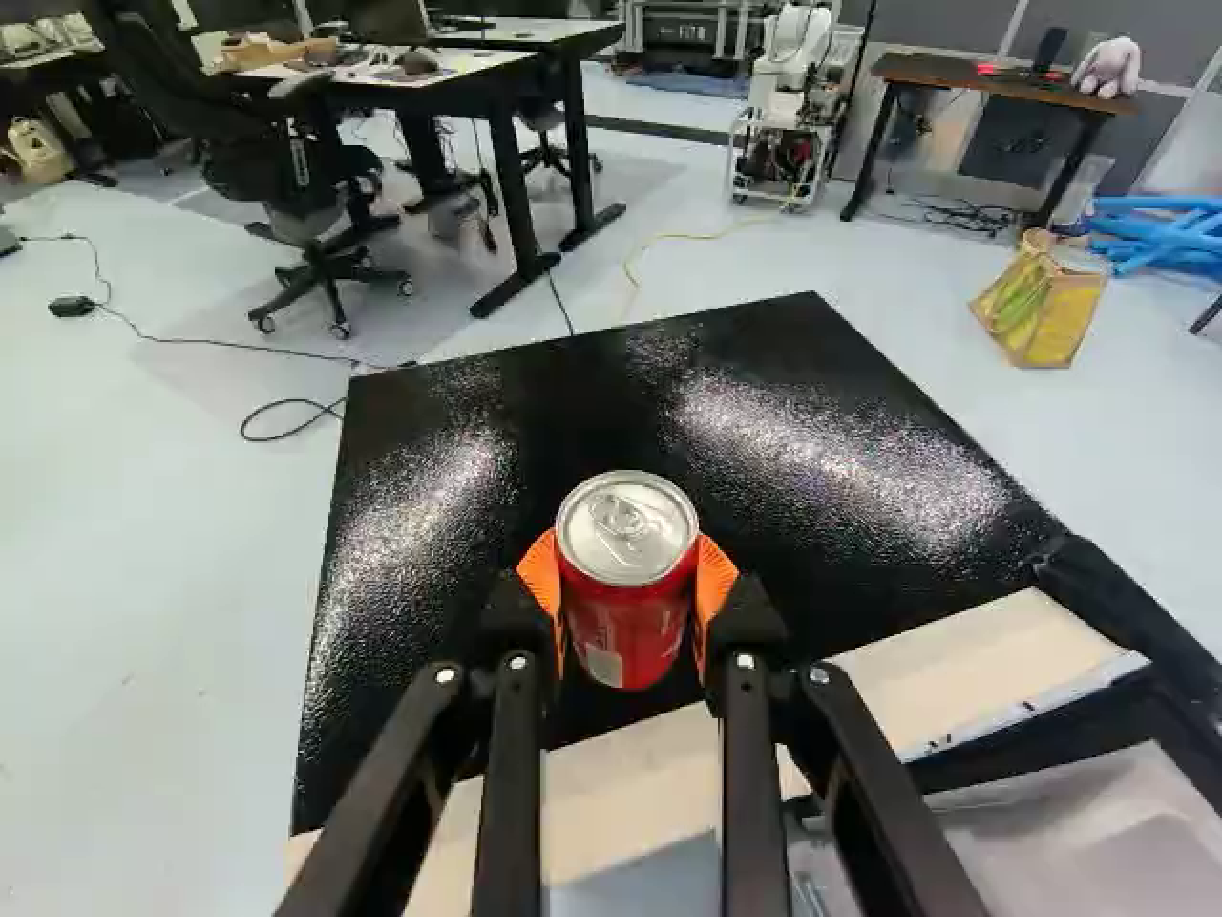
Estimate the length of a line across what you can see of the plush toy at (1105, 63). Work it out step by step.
Actual size ≈ 22.8 cm
Edge pixels: (1105, 41), (1105, 98)
Apparent size = 98 − 41 = 57 px
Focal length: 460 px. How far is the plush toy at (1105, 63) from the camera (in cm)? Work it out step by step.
Depth = focal length × actual size ÷ apparent size = 460 × 22.8 ÷ 57 = 184.0 cm
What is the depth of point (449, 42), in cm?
167.6
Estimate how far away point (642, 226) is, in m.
2.47
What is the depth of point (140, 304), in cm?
203.1
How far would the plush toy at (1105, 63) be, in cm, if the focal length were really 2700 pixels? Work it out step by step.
Depth = focal length × actual size ÷ apparent size = 2700 × 22.8 ÷ 57 = 1080.0 cm
